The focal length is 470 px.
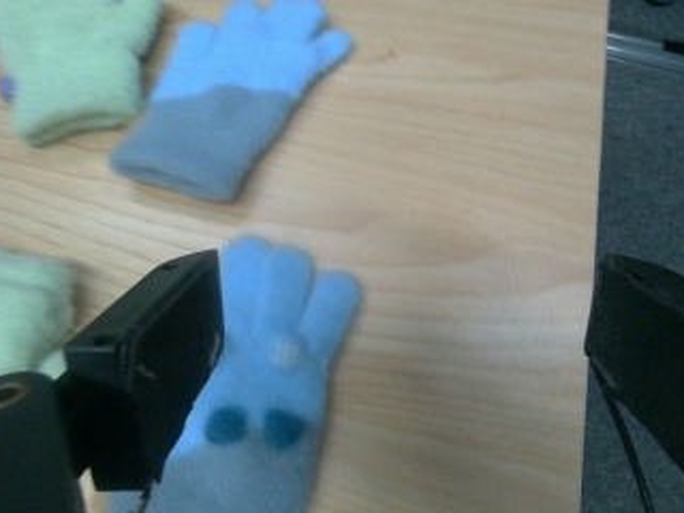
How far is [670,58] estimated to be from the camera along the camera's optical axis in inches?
40.73

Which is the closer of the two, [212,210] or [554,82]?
[212,210]

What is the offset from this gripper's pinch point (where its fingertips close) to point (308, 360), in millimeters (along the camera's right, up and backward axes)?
(-25, -31, -55)

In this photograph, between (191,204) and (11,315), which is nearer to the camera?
(11,315)

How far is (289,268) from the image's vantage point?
0.604 feet

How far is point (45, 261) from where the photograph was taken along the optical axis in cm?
18.0

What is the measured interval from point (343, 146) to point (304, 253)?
60 millimetres

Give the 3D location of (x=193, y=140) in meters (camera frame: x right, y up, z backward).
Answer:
(-0.064, 0.050, -0.202)

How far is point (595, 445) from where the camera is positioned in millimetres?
742

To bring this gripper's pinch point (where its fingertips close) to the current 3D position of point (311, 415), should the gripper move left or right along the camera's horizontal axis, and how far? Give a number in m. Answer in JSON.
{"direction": "left", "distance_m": 0.023}

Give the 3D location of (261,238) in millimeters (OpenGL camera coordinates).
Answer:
(-33, 8, -195)

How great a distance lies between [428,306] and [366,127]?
94 mm

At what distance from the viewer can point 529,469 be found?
0.516 ft

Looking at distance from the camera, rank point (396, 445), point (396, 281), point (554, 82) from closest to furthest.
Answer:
point (396, 445), point (396, 281), point (554, 82)

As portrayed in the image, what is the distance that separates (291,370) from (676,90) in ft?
3.92

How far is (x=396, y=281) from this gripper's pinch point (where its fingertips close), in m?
0.08

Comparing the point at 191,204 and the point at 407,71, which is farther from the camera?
the point at 407,71

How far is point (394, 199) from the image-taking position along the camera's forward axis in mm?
204

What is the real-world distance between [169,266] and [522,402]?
0.14 m

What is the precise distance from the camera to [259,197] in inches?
8.17

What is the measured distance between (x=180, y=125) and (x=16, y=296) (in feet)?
0.31

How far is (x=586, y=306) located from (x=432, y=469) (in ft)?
0.29

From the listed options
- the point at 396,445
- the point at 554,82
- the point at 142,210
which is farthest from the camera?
the point at 554,82

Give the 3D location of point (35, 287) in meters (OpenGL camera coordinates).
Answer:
(-0.110, -0.011, -0.170)

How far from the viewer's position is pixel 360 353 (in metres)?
0.18

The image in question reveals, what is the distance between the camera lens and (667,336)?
0.07 metres

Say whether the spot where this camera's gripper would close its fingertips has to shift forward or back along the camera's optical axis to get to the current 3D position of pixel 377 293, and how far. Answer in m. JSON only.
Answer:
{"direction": "forward", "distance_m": 0.074}
